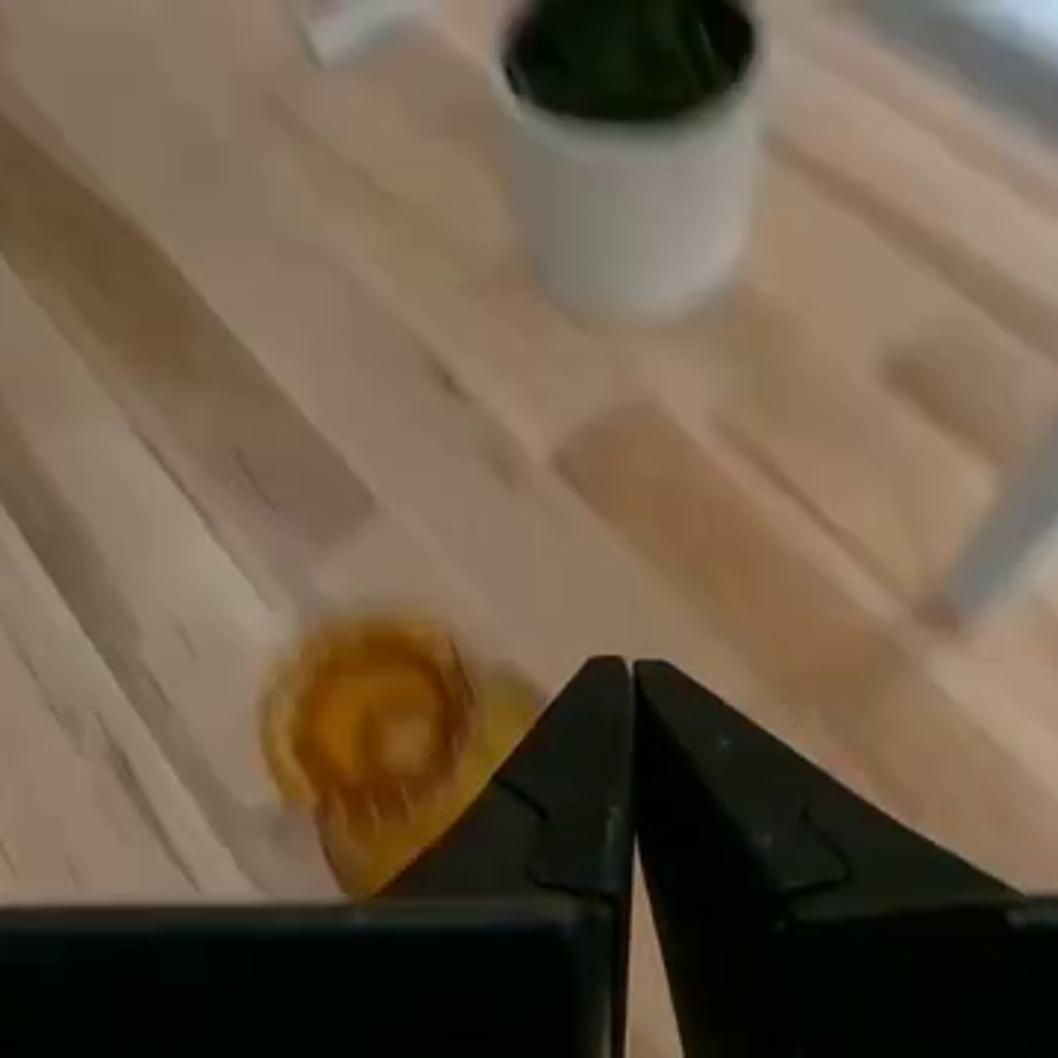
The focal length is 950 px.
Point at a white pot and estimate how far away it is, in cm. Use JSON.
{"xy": [630, 192], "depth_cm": 24.9}
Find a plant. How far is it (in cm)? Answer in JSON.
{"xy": [615, 60], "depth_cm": 24.0}
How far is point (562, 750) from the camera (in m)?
0.079
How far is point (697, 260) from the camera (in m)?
0.283
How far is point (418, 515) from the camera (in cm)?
28.1
